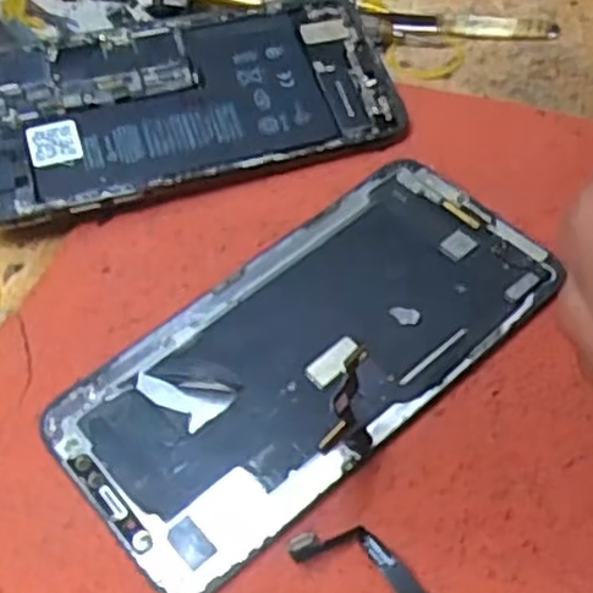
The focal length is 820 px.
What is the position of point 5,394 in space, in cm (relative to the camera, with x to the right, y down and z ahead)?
(-7.9, 2.6, 22.4)

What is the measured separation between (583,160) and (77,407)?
17.1cm

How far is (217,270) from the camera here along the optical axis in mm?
246

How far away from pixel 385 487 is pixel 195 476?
0.05m

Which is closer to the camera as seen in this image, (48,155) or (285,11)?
(48,155)

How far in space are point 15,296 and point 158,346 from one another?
0.176 feet

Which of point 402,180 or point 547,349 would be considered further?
point 402,180

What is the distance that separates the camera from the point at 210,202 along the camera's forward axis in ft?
0.85

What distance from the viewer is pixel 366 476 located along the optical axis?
0.670 feet

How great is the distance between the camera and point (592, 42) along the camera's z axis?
0.30m

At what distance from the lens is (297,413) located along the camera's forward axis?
21.3 centimetres

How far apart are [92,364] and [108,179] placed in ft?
0.20

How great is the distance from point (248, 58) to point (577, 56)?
120mm

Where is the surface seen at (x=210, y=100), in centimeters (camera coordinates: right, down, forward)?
(-2.8, -6.4, 27.1)

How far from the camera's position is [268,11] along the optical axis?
29.5 cm

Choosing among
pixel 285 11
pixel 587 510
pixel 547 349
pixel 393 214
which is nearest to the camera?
pixel 587 510

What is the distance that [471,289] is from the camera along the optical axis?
0.23 m

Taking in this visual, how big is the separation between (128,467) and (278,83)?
0.14 metres

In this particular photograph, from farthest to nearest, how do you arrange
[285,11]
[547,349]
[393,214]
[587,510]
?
1. [285,11]
2. [393,214]
3. [547,349]
4. [587,510]

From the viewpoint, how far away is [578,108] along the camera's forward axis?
286 millimetres

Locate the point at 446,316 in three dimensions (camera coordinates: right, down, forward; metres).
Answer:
(0.042, 0.005, 0.229)

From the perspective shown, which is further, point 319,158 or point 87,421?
point 319,158

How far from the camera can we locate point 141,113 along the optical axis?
0.27m
